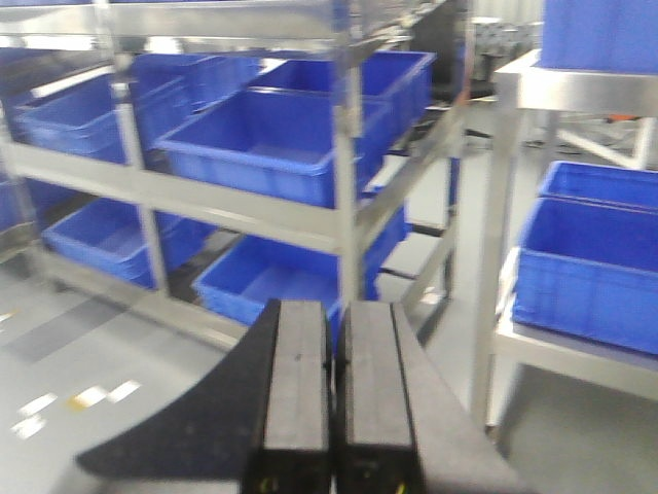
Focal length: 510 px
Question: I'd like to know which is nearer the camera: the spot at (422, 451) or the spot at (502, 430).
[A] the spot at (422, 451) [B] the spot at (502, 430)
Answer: A

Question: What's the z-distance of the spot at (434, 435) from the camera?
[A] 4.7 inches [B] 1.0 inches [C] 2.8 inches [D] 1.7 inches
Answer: C

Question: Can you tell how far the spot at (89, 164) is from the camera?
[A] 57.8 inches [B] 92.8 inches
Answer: A

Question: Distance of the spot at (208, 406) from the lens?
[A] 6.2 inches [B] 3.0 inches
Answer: B

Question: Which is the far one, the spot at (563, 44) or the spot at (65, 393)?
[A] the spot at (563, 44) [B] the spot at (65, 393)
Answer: B

